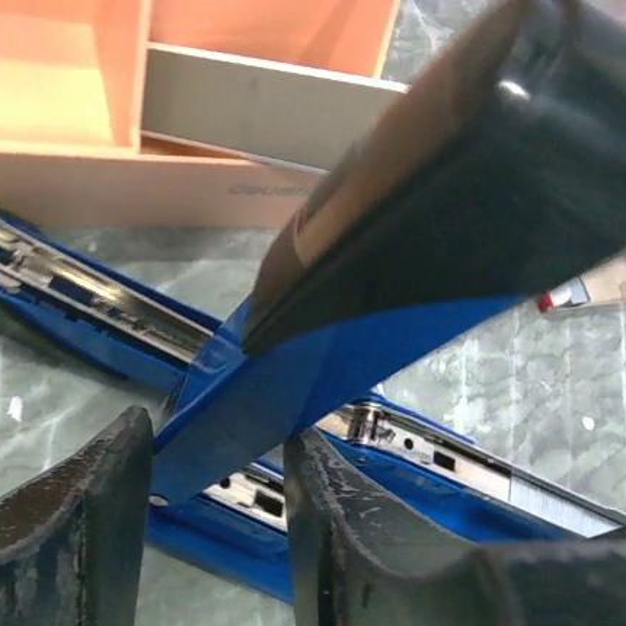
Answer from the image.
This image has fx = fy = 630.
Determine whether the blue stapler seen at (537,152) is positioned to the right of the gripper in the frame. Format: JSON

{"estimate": true}

